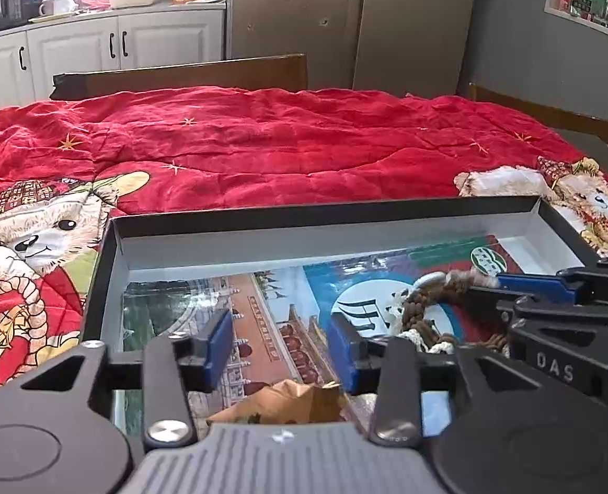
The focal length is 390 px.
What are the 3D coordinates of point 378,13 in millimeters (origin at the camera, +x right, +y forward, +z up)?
(268, 1162, 805)

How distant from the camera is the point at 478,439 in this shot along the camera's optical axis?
0.186 feet

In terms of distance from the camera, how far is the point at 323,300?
21.6cm

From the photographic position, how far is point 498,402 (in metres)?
0.07

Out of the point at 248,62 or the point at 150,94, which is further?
the point at 248,62

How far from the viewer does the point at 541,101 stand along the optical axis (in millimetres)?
1062

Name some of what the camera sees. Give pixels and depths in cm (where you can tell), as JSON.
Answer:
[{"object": "red bear-print quilt", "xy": [263, 144], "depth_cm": 37.0}, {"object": "brown braided bracelet", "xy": [431, 306]}, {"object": "shallow dark box", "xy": [321, 212], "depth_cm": 23.6}, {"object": "brown paper packet", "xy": [289, 403], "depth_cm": 12.5}]

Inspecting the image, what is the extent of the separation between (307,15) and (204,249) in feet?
3.92

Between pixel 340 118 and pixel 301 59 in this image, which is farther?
pixel 301 59

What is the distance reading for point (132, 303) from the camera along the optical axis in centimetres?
19.5

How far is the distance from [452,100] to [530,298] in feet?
1.61

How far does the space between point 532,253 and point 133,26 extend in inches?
64.43

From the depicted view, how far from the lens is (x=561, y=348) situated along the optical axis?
0.365ft

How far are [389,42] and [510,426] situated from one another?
4.692 ft

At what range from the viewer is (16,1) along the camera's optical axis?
1069 mm

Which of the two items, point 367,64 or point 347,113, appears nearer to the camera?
point 347,113

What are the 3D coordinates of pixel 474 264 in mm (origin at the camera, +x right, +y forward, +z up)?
(117, 250, -13)

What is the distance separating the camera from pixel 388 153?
0.39 meters
